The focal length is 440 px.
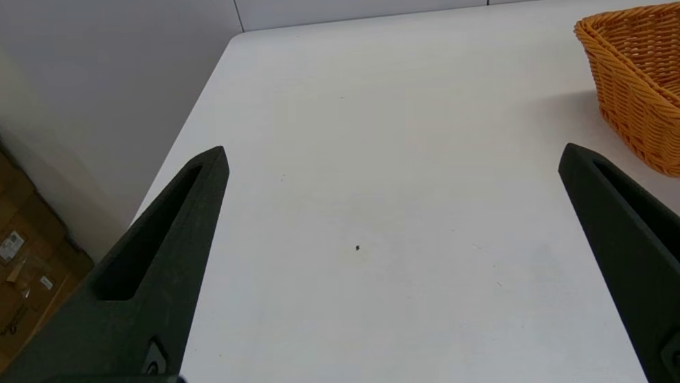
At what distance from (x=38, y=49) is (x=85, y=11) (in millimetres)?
129

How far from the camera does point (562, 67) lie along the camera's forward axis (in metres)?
0.52

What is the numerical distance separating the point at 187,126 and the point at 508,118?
0.37m

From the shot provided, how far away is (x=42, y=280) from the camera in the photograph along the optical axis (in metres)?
1.07

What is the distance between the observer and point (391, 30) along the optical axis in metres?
0.64

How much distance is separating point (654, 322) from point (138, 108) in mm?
885

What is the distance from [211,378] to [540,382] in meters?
0.22

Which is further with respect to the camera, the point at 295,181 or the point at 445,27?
the point at 445,27

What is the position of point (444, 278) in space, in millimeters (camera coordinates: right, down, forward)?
(80, 66, 336)

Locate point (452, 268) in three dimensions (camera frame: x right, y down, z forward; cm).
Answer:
(8.8, 6.0, 34.1)

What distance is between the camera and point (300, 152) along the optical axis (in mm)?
470

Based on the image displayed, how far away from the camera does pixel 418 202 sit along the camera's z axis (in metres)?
0.40

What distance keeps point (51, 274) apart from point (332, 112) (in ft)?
3.04

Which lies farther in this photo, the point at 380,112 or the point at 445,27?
the point at 445,27

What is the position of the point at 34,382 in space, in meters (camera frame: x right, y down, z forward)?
(-0.042, 0.026, 0.064)

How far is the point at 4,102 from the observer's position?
85.4 centimetres

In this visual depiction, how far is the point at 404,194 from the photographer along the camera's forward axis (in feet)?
1.33

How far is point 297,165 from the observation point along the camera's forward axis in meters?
0.46

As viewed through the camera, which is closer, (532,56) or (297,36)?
(532,56)

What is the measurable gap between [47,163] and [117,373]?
1066 mm

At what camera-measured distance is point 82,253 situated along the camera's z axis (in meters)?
1.19

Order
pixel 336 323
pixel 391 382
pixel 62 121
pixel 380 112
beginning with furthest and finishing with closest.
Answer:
pixel 62 121, pixel 380 112, pixel 336 323, pixel 391 382

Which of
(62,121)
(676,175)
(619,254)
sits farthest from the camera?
(62,121)
